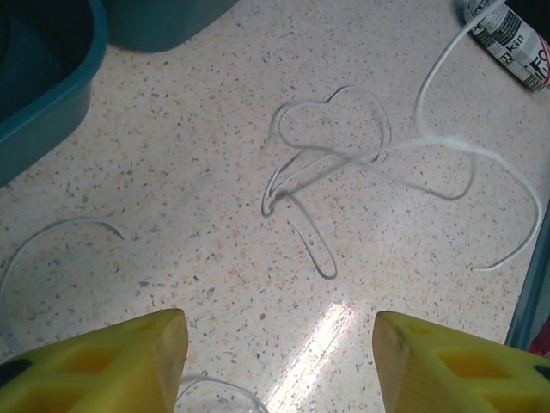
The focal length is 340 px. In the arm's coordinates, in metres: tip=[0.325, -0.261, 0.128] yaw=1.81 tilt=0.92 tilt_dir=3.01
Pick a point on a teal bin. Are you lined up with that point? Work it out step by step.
Teal bin: at (52, 39)
Spot straight below the gripper: (195, 331)
Offset right in the image ~ -0.101 m
Offset up in the image ~ 0.159 m
Image right, in the arm's axes = (cos(yaw), sin(yaw)) = (cos(1.81), sin(1.81)) = (-0.237, 0.972)
Image up, in the arm's axes = (-sin(yaw), cos(yaw)) = (-0.972, -0.237)
Move = offset right * image right + offset up * image up = -0.101 * (-0.237, 0.972) + 0.159 * (-0.972, -0.237) = (-0.131, -0.136) m
New position = tip + move = (0.325, -0.261) + (-0.131, -0.136) = (0.194, -0.397) m
Distance to move = sqrt((-0.131)**2 + (-0.136)**2) = 0.189 m
Lined up (within 0.02 m)? 0.189 >= 0.02, so no
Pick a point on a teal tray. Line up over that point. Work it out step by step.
Teal tray: at (531, 313)
Spot straight below the gripper: (195, 331)
Offset right in the image ~ 0.317 m
Offset up in the image ~ 0.018 m
Image right, in the arm's axes = (cos(yaw), sin(yaw)) = (cos(1.81), sin(1.81)) = (-0.237, 0.972)
Image up, in the arm's axes = (-sin(yaw), cos(yaw)) = (-0.972, -0.237)
Move = offset right * image right + offset up * image up = 0.317 * (-0.237, 0.972) + 0.018 * (-0.972, -0.237) = (-0.093, 0.304) m
New position = tip + move = (0.325, -0.261) + (-0.093, 0.304) = (0.232, 0.043) m
Distance to move = sqrt((-0.093)**2 + 0.304**2) = 0.318 m
Lined up already (within 0.02 m)? 0.318 >= 0.02, so no
